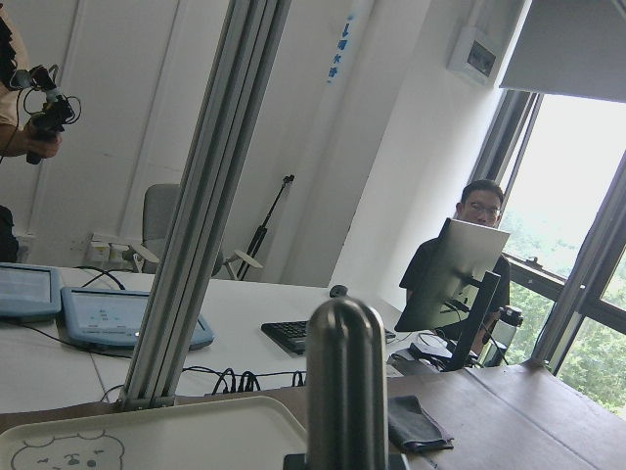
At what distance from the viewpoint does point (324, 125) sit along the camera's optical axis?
262.0 cm

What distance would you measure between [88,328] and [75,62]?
1695 millimetres

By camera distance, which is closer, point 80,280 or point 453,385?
point 453,385

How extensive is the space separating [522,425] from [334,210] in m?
1.760

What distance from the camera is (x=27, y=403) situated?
2.269ft

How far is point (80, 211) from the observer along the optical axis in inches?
92.41

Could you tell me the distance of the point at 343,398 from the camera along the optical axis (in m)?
0.107

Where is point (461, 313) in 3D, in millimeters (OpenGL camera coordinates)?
(455, -235, -1403)

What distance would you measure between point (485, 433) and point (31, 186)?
87.44 inches

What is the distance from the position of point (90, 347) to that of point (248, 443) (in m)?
0.440

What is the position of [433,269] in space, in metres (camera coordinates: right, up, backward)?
(0.300, -0.080, -1.137)

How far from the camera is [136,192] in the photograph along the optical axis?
247.7 cm

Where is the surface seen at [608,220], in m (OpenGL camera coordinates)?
(0.833, 0.047, -1.279)

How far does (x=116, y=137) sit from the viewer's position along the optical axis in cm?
232.1

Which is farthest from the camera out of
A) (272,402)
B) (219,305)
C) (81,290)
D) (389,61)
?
(389,61)

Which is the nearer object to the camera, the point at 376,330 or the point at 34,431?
the point at 376,330

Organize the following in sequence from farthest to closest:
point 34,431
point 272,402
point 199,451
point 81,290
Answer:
1. point 81,290
2. point 272,402
3. point 199,451
4. point 34,431

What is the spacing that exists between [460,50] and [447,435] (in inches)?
89.79

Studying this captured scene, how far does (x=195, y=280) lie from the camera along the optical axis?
572 millimetres

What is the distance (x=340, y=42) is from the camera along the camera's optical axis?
255.5cm

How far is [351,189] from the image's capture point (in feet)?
8.306

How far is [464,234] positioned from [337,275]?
1.448m
